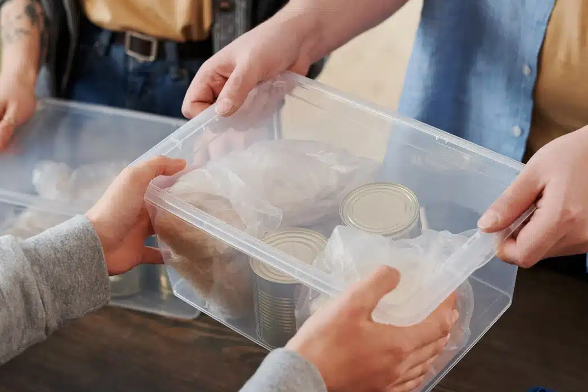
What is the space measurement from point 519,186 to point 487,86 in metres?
0.43

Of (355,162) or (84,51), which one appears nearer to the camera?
(355,162)

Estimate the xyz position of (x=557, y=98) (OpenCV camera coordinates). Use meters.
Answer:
(0.35, -0.13, 1.11)

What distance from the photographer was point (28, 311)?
78cm

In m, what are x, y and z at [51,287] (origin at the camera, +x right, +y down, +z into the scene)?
(-0.24, 0.09, 0.80)

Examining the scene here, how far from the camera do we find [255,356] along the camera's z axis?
95 centimetres

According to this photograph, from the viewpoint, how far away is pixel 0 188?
109 centimetres

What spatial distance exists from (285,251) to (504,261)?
0.22 metres

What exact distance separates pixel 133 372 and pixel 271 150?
0.30m

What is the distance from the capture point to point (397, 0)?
118 centimetres

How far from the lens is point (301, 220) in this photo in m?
0.82

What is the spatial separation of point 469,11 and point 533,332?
0.45m

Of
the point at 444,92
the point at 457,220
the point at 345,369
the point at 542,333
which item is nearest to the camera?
the point at 345,369

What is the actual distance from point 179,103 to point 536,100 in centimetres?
63

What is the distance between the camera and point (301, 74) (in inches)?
41.5

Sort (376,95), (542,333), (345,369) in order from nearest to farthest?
(345,369) → (542,333) → (376,95)

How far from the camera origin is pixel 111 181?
44.6 inches

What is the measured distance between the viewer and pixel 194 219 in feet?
2.59

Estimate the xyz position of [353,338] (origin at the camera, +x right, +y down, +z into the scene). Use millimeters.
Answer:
(50, 121, 696)

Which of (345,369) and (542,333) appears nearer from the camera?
(345,369)

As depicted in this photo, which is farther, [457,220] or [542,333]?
[542,333]

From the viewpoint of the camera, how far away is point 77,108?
1.29 meters

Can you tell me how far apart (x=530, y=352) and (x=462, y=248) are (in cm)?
30
